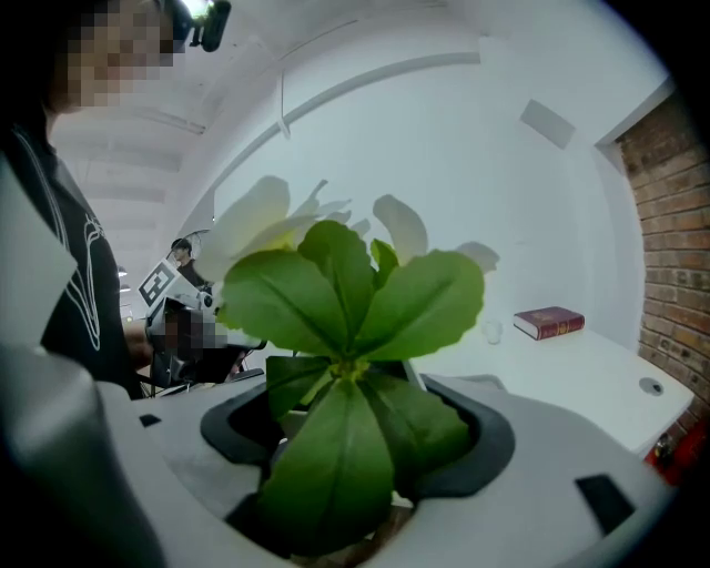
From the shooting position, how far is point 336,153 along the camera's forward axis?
71.3 centimetres

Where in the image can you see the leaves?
[350,323]

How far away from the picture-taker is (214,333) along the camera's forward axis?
15.5cm

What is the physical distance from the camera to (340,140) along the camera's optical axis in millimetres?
696

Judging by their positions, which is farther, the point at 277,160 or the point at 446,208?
the point at 277,160

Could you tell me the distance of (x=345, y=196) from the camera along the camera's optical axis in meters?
0.725

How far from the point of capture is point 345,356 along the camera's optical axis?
80mm

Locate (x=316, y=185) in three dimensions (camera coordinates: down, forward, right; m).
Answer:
(-0.512, 0.776, -0.197)

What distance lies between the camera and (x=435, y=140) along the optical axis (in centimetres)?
53.7

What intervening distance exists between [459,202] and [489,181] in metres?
0.159

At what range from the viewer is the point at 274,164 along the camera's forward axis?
88.0 cm

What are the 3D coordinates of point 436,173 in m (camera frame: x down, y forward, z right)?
(-0.450, 0.562, 0.327)

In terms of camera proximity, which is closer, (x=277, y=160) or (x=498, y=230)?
(x=498, y=230)

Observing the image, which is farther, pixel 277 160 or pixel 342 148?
pixel 277 160

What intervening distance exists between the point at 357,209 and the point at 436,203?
33.3 cm

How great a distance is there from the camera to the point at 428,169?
0.570 m

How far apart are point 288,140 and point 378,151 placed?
2.078ft

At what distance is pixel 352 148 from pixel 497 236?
0.750 m
